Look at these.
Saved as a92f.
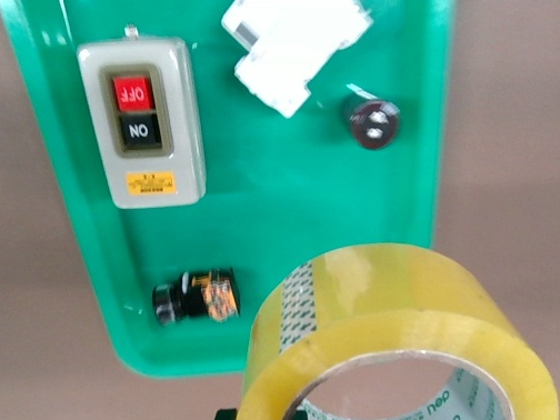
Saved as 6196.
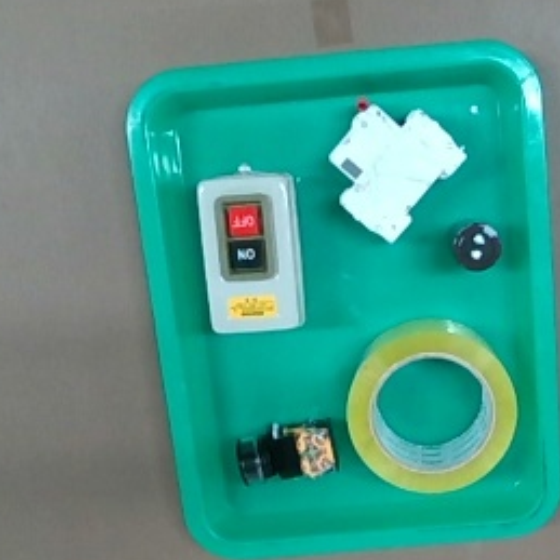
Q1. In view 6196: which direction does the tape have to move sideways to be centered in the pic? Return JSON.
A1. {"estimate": "left"}

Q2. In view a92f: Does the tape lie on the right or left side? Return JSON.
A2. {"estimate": "right"}

